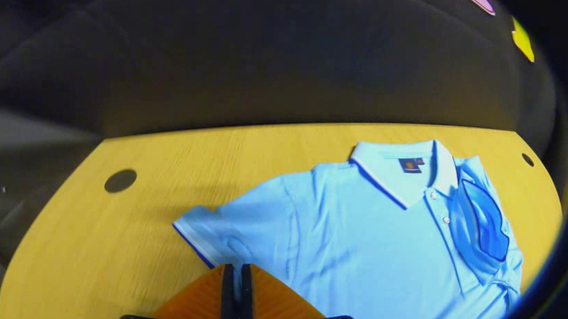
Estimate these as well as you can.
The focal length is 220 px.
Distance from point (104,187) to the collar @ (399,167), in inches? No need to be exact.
16 inches or so.
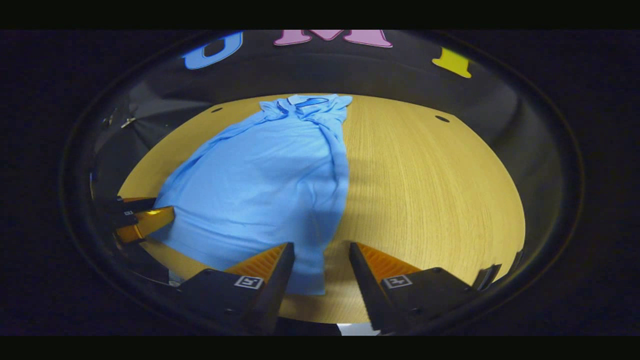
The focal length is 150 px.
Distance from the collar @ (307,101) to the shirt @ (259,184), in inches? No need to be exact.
11 inches or so.
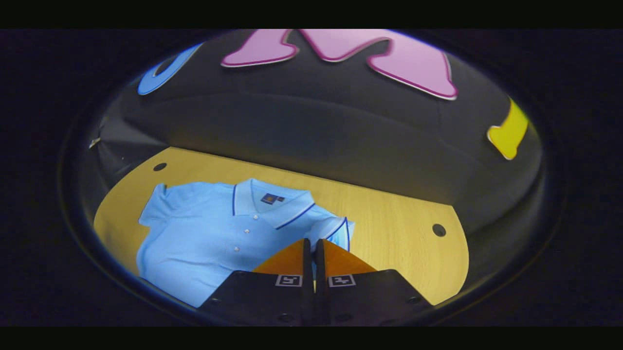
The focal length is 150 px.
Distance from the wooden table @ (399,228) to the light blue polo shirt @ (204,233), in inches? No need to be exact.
16 inches or so.
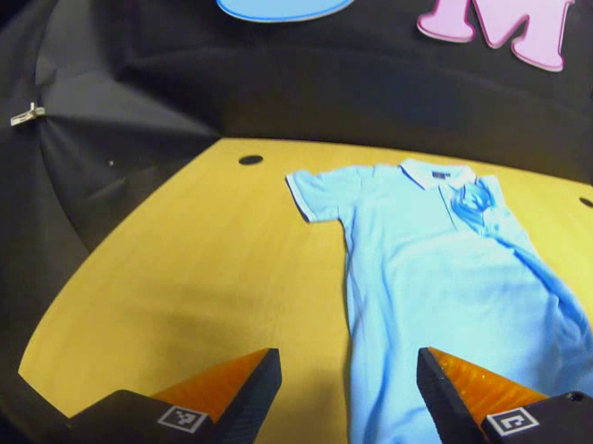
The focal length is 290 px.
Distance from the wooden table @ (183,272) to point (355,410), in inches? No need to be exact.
10 inches or so.
